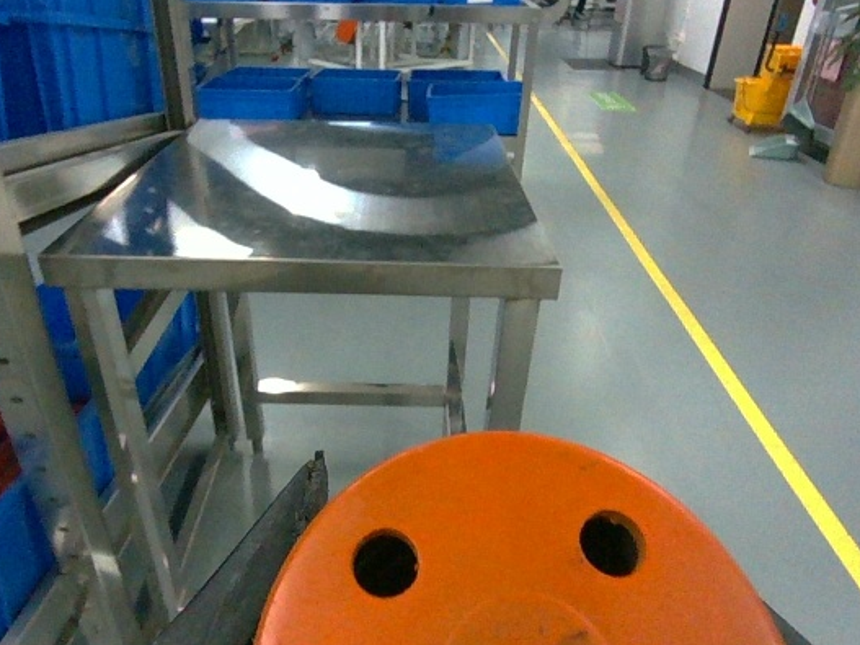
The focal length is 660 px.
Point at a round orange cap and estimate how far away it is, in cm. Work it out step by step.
Location: (500, 629)
Opposite edges: (281, 572), (741, 572)
Span in pixels = 741 - 281 = 460 px
Physical span: about 4.9 cm
Distance = focal length * physical span / span in pixels = 660 * 4.9 / 460 = 7.0 cm
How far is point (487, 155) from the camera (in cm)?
104.9
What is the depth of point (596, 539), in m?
0.07
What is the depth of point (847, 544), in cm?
139.5
